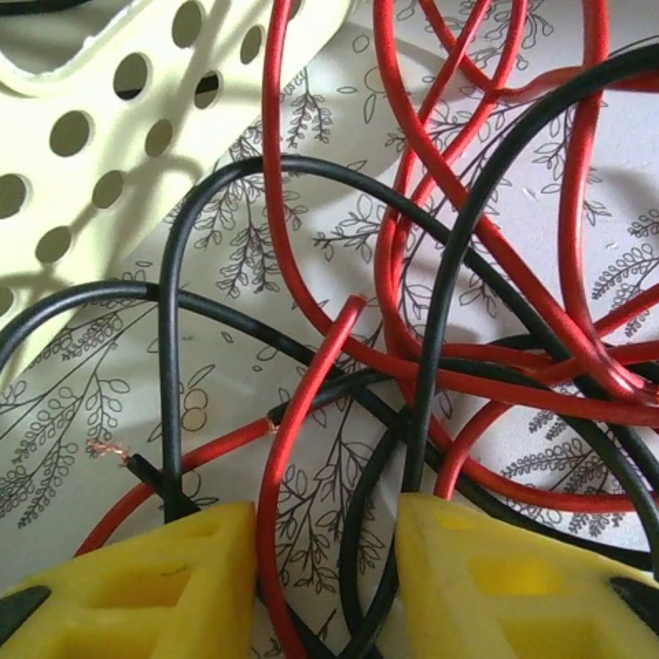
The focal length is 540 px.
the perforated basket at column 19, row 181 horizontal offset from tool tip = 4.9 cm to the left
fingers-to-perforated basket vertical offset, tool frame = 5.6 cm up
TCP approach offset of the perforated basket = 1.6 cm
